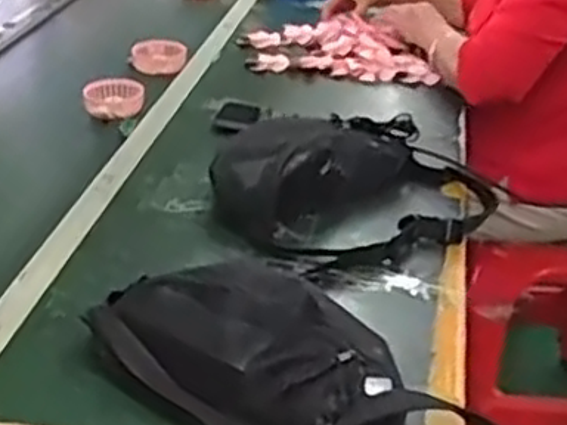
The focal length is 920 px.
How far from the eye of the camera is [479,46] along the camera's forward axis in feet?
4.183

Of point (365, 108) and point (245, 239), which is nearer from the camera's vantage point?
point (245, 239)

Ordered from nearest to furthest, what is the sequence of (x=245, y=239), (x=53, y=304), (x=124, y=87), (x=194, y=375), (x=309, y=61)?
(x=194, y=375), (x=53, y=304), (x=245, y=239), (x=124, y=87), (x=309, y=61)

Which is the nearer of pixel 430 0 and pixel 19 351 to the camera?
pixel 19 351

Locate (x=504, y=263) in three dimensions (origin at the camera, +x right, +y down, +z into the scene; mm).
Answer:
(335, 76, 1507)

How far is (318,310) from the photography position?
0.783 meters

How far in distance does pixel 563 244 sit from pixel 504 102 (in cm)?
29.3

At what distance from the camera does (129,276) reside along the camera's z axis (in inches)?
35.58

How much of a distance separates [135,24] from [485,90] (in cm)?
98.4

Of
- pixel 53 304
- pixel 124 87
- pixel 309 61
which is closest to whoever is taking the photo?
pixel 53 304

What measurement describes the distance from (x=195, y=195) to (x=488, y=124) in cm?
47.8

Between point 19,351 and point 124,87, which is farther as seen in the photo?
point 124,87

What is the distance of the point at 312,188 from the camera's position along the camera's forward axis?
1.055 m

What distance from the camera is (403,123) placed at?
1.160 metres

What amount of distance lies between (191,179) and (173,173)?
26 millimetres

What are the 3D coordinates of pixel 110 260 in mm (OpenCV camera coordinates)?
(-177, 49, 926)

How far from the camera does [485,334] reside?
5.178 ft

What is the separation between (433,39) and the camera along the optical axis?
4.831ft

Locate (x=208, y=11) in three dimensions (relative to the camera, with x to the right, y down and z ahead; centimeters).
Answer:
(-17.3, -47.0, 211.6)

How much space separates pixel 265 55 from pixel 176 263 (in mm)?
603

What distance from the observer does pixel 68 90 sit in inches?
76.98

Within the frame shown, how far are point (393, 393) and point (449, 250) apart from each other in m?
0.309

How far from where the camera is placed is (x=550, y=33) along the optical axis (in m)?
1.260
